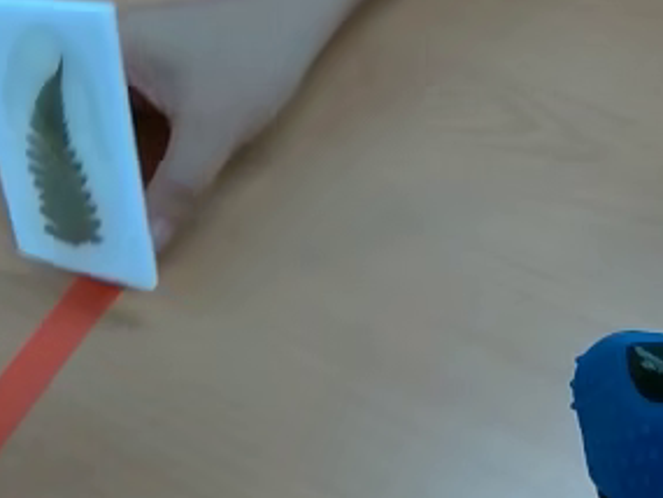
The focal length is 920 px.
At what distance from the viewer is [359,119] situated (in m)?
0.439

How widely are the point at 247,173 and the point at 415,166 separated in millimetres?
76

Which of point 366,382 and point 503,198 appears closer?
point 366,382

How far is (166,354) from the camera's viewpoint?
362 millimetres

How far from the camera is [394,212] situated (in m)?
0.405

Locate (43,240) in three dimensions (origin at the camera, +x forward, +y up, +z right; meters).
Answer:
(0.359, 0.003, -0.115)

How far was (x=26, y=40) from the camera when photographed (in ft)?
0.985

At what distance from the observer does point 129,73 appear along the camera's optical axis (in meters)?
0.365

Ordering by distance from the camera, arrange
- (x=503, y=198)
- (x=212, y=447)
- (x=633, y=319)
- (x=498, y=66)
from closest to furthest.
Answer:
(x=212, y=447) < (x=633, y=319) < (x=503, y=198) < (x=498, y=66)

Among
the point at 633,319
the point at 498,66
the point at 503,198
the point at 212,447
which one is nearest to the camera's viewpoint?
the point at 212,447

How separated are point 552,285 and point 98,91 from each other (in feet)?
0.646

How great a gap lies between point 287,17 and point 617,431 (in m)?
0.315

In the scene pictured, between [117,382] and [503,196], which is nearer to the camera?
[117,382]

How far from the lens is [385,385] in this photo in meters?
0.354

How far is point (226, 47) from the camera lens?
0.376 m

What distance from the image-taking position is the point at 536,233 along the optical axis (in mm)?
398

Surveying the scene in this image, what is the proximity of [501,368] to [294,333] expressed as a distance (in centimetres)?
8.3

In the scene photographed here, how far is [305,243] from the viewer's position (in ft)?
1.297

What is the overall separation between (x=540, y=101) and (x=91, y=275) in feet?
0.741

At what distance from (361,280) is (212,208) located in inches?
3.00

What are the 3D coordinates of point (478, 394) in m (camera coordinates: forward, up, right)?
(0.352, -0.056, 0.056)

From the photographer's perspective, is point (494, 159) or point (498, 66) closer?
point (494, 159)

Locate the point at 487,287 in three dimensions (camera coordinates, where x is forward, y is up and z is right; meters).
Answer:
(0.381, -0.016, 0.064)
